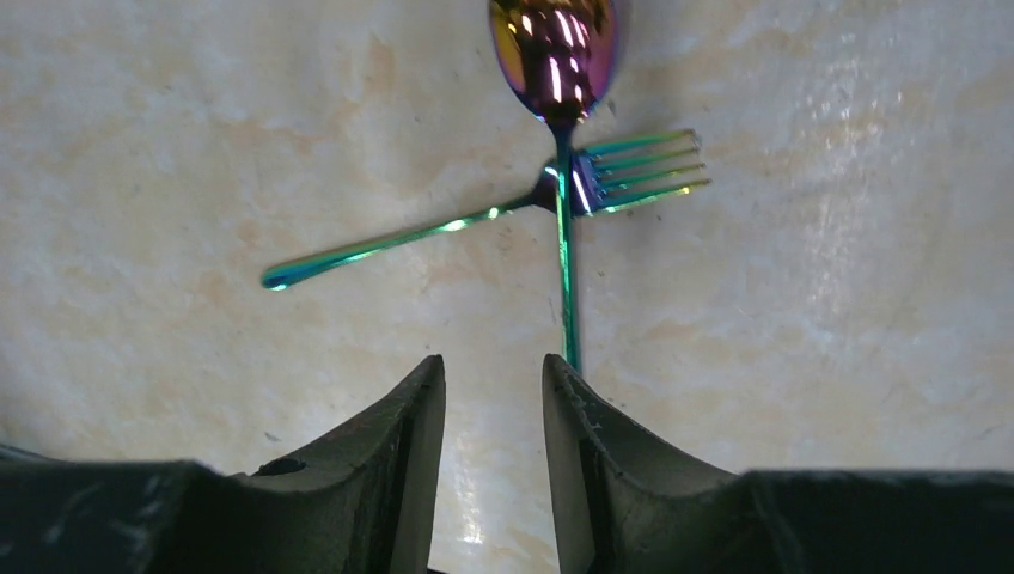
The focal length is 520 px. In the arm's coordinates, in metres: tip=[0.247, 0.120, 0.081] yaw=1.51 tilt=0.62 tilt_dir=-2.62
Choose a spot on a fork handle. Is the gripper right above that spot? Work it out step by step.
Fork handle: pixel (297, 269)
Going straight down, the gripper lands at: (556, 287)
Gap right in the picture ≈ -0.129 m
Gap up in the picture ≈ -0.008 m (measured parallel to the ground, though from here the point appears above the landing spot)
Picture right, in the arm's axes = (cos(yaw), sin(yaw)) = (cos(1.51), sin(1.51)) = (0.061, 0.998)
Picture up, in the arm's axes = (-sin(yaw), cos(yaw)) = (-0.998, 0.061)
Move = gap right × picture right + gap up × picture up = -0.129 × (0.061, 0.998) + (-0.008) × (-0.998, 0.061) = (0.000, -0.129) m
Goal = tip + move = (0.247, 0.120) + (0.000, -0.129) = (0.247, -0.009) m
Distance to move = √(0.000² + (-0.129)²) = 0.129 m
Lined up (within 0.02 m)? 0.129 ≥ 0.02, so no
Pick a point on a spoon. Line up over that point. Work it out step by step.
Spoon: pixel (554, 35)
Going straight down, the gripper lands at: (556, 287)
Gap right in the picture ≈ 0.003 m
Gap up in the picture ≈ 0.088 m
Picture right, in the arm's axes = (cos(yaw), sin(yaw)) = (cos(1.51), sin(1.51)) = (0.061, 0.998)
Picture up, in the arm's axes = (-sin(yaw), cos(yaw)) = (-0.998, 0.061)
Move = gap right × picture right + gap up × picture up = 0.003 × (0.061, 0.998) + 0.088 × (-0.998, 0.061) = (-0.088, 0.008) m
Goal = tip + move = (0.247, 0.120) + (-0.088, 0.008) = (0.159, 0.128) m
Distance to move = √((-0.088)² + 0.008²) = 0.088 m
Already lined up (within 0.02 m)? 0.088 ≥ 0.02, so no
